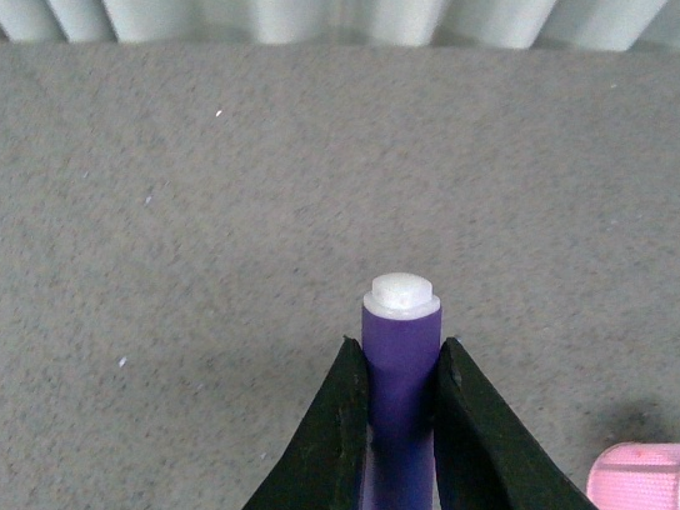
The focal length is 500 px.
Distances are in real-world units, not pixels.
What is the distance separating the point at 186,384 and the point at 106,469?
6.9 centimetres

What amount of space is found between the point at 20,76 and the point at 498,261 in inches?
17.51

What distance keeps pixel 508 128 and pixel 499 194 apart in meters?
0.078

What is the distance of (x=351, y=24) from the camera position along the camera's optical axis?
0.500 meters

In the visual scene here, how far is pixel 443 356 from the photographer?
3.60 inches

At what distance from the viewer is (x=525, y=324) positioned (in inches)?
15.43

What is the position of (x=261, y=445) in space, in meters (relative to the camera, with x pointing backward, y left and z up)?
(-0.337, 0.052, -0.127)

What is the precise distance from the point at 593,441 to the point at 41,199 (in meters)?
0.458

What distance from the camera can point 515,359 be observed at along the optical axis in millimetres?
380

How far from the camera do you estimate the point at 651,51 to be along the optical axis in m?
0.537

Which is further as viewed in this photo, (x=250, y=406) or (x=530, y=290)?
(x=530, y=290)

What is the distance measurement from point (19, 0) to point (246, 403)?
389 millimetres

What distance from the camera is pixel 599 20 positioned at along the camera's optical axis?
1.660 ft

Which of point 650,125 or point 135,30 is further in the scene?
point 650,125

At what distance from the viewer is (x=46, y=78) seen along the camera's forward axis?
1.450ft

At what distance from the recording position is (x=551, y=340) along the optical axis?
389 millimetres

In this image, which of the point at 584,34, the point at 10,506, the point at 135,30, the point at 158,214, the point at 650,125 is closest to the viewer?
the point at 10,506

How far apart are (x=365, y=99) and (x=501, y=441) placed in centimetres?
43.5

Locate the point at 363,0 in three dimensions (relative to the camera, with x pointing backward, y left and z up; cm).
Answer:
(-47.5, -2.2, 24.6)

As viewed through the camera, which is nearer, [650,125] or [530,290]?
[530,290]

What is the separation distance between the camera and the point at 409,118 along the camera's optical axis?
1.526 ft

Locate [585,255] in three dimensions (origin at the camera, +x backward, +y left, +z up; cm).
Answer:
(-42.3, -21.2, -0.1)

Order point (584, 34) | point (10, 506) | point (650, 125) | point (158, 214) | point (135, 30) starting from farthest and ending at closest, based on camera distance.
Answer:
point (584, 34)
point (650, 125)
point (135, 30)
point (158, 214)
point (10, 506)
